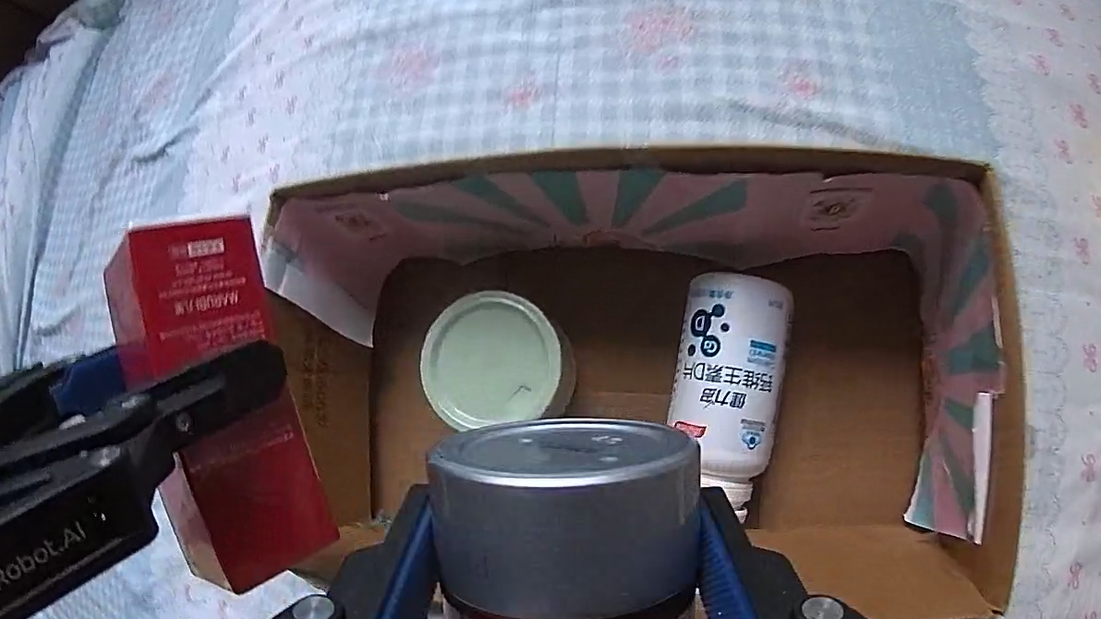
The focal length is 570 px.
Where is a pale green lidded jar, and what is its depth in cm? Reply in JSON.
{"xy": [493, 364], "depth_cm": 26.0}
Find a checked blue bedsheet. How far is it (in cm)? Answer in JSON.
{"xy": [655, 4], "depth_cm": 29.8}
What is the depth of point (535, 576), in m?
0.083
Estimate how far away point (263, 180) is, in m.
0.372
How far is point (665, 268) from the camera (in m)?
0.279
